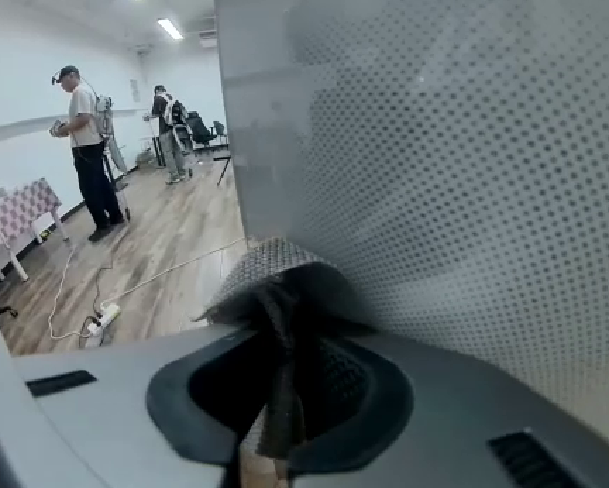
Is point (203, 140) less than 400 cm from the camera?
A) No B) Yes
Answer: A
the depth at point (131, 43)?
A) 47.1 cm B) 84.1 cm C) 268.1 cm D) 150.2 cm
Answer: C
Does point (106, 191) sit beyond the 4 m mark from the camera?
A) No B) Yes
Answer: A
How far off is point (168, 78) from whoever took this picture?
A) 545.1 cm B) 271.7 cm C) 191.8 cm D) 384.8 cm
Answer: D
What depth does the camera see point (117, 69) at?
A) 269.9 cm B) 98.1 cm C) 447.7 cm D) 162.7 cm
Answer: A
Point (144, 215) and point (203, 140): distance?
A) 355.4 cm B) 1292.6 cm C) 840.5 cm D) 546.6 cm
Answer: A
